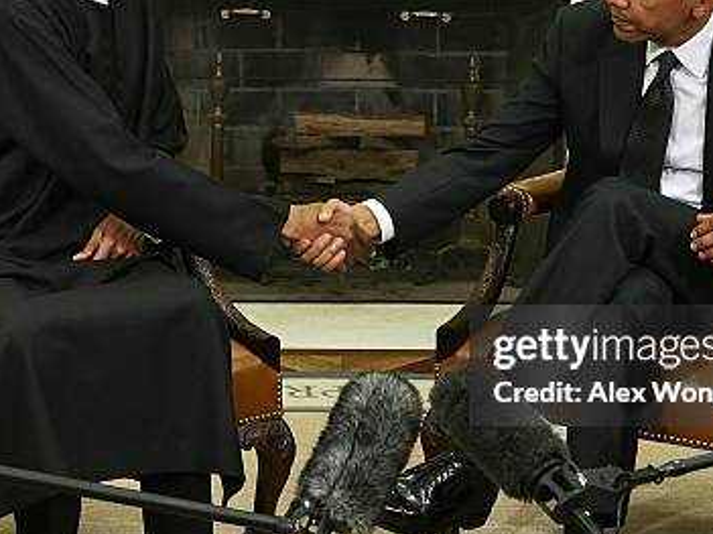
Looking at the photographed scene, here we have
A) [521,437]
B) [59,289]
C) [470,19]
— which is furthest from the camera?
[470,19]

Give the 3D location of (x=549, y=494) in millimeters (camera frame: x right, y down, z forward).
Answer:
(276, 325, 3019)

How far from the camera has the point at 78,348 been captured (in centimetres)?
351

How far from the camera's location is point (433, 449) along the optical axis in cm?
400

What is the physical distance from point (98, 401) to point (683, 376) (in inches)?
41.8

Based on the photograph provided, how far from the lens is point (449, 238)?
6609 mm

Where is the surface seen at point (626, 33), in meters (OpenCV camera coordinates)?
(0.49, -0.42, 3.82)

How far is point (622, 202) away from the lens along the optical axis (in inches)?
145

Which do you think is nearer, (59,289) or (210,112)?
(59,289)

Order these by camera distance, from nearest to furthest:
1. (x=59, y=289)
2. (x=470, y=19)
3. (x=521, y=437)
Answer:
(x=521, y=437) < (x=59, y=289) < (x=470, y=19)

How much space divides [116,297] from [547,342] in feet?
2.52

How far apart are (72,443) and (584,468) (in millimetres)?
860

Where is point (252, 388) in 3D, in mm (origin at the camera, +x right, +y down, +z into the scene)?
(-187, 220, 3820)

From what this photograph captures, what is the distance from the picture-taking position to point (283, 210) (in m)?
3.83

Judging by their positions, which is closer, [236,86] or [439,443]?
[439,443]

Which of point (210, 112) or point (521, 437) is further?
point (210, 112)

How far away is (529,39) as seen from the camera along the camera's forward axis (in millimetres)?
6425

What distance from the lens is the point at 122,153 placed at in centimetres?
368

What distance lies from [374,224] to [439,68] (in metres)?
2.58

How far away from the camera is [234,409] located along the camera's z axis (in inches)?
145

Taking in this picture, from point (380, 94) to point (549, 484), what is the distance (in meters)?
3.58

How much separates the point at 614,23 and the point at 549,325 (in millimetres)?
575

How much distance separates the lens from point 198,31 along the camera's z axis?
641 centimetres
